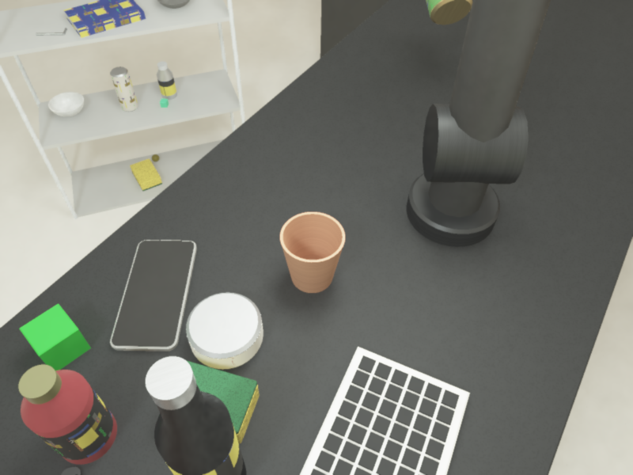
distant one of the bottle at pixel (66,414), the can at pixel (225,330): The can
range the can at pixel (225,330) to the spot at pixel (290,266): 0.107 meters
the cube at pixel (55,338) camera range: 0.566 meters
estimated depth of the spot at pixel (328,448): 0.525 meters
the spot at pixel (313,309) distance to camera: 0.646 meters
camera range to the spot at pixel (252,404): 0.548 meters
